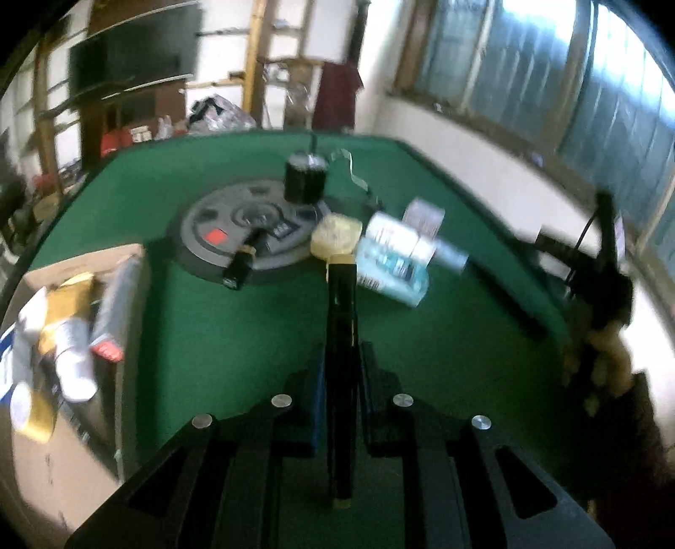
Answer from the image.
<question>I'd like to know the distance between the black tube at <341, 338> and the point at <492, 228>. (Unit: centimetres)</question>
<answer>~40.3 cm</answer>
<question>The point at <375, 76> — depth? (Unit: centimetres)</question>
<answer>~137.4 cm</answer>
